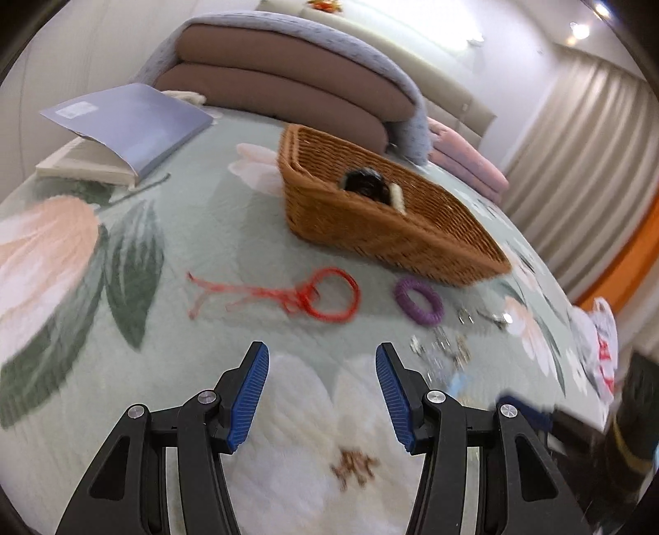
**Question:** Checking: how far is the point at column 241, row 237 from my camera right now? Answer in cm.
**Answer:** 19.5 centimeters

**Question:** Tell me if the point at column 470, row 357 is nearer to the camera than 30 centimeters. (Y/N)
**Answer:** Y

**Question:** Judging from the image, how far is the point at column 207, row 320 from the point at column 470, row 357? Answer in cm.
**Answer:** 22.8 centimeters

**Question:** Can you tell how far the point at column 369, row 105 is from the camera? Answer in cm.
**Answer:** 52.8 centimeters

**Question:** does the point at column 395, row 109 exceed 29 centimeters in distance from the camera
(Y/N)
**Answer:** Y

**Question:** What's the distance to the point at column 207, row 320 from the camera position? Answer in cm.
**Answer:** 13.7 centimeters

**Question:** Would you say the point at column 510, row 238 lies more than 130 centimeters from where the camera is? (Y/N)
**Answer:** N

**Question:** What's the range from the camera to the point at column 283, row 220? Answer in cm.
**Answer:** 23.1 centimeters

